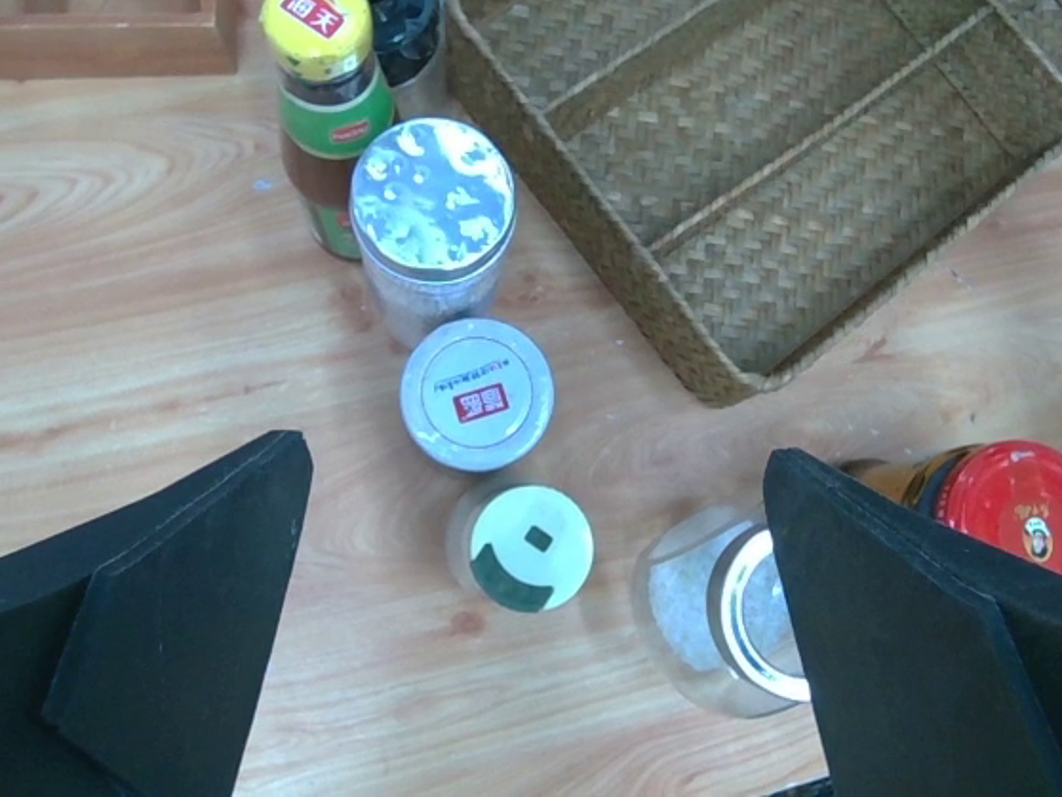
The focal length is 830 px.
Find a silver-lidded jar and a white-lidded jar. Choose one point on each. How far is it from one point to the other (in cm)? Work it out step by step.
Silver-lidded jar: pixel (434, 183), depth ~ 28.2 cm
White-lidded jar: pixel (478, 383), depth ~ 32.7 cm
Difference across the image ~ 7.1 cm
Depth difference = 32.7 - 28.2 = 4.5 cm
Straight-line distance = sqrt(difference across the image**2 + depth difference**2) = sqrt(7.1**2 + 4.5**2) = 8.4 cm
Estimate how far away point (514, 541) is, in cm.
30.6
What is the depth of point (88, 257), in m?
0.412
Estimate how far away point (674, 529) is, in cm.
39.3
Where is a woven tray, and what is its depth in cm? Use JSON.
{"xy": [771, 97], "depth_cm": 47.3}
